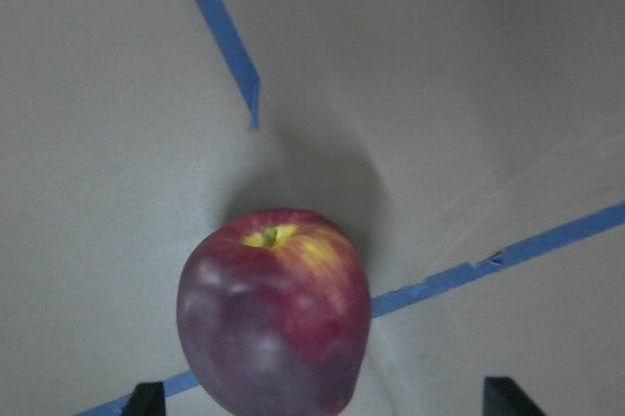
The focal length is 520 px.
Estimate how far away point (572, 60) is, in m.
0.19
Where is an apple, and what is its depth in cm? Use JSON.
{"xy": [273, 296], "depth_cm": 17.4}
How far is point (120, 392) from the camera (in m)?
0.25
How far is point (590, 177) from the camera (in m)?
0.20
